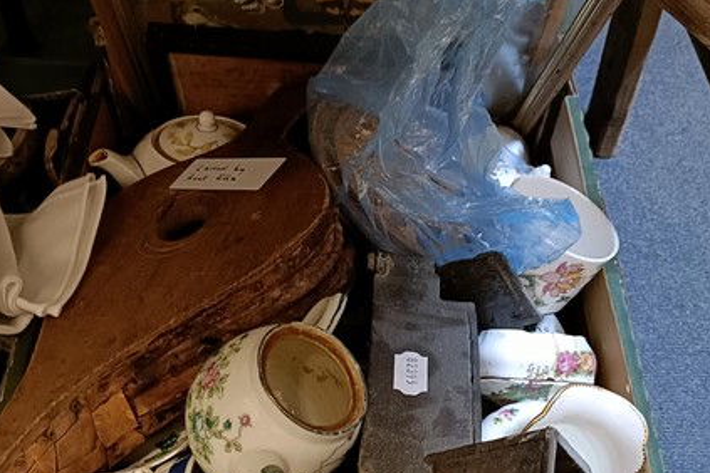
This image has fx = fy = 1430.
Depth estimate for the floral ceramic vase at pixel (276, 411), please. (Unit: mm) 981
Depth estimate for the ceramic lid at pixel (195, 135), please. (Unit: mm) 1249
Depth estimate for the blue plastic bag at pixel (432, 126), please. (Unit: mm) 1158
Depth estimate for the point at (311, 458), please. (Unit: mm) 995
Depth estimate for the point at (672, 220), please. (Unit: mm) 1619
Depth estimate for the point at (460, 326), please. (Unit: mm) 1096
